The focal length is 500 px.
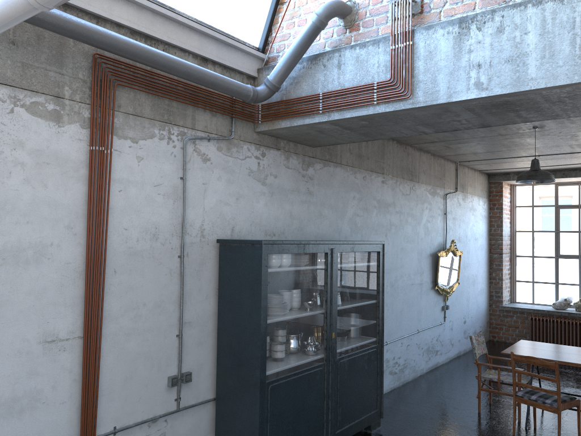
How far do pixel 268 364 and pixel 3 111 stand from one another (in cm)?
291

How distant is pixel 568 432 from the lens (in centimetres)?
613

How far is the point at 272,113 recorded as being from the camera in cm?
514

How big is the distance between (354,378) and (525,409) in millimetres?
2926

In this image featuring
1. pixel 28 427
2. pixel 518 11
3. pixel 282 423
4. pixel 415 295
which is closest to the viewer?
pixel 28 427

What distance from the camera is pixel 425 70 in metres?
4.15

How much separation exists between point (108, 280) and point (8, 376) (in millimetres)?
930

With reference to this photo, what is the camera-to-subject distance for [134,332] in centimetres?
410

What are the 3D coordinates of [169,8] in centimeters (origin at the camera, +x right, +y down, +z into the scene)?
(-106, -183, 442)

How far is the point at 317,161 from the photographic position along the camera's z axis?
245 inches

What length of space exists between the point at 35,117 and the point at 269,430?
322 cm

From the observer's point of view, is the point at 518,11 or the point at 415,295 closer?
the point at 518,11

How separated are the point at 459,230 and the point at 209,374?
23.0ft

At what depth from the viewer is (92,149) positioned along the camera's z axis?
12.4 feet

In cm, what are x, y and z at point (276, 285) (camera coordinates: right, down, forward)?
(-13, 63, 467)

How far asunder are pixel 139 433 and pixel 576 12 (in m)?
4.58

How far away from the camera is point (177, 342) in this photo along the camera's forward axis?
4.45 m

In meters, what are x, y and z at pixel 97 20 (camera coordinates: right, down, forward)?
(-1.48, -1.52, 3.87)

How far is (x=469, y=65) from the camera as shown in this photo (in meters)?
3.93

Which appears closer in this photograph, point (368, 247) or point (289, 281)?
point (289, 281)

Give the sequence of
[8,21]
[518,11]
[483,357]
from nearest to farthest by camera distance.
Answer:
[8,21] → [518,11] → [483,357]

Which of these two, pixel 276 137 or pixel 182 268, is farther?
pixel 276 137

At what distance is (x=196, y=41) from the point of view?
462 cm
